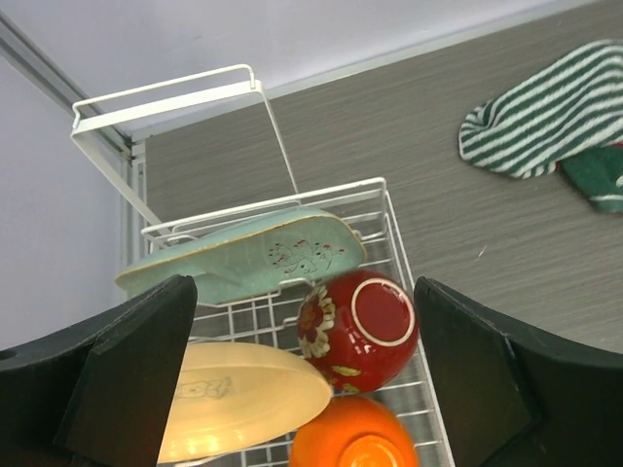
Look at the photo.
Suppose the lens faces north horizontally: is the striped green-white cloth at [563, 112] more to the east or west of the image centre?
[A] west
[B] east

B

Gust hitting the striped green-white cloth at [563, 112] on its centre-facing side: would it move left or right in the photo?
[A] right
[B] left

A

